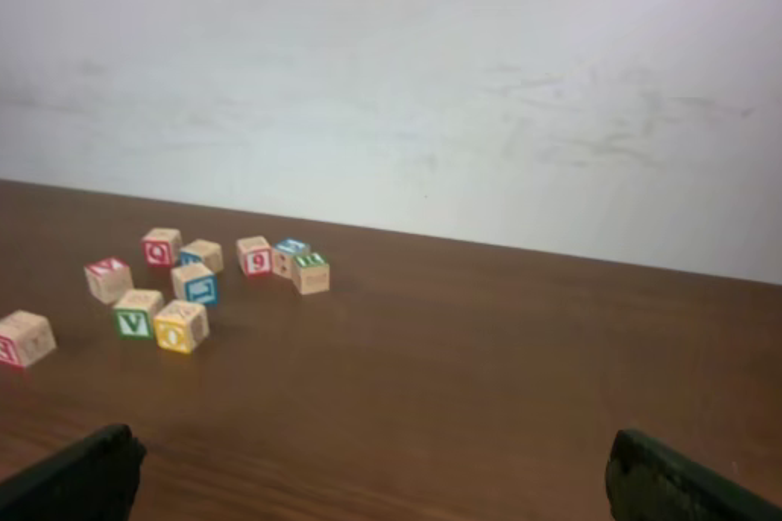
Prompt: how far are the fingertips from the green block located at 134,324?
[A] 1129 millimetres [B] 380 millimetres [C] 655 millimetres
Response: [B]

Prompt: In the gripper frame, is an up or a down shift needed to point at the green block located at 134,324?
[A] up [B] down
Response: [B]

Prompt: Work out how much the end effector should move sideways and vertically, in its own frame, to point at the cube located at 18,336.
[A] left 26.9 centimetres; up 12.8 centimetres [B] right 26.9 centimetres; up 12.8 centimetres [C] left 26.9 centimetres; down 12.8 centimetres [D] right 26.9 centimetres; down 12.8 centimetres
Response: [C]

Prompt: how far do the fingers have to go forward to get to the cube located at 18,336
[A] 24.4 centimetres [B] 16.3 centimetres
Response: [A]

